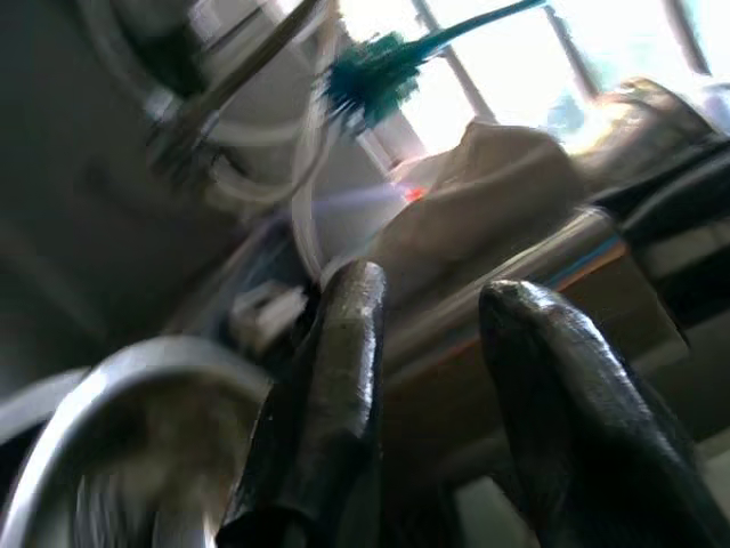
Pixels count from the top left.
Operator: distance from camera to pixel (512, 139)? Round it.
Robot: It's 39 cm away.
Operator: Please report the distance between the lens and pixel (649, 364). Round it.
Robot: I'd estimate 29 cm.
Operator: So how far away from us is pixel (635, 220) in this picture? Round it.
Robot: Estimated at 30 cm.
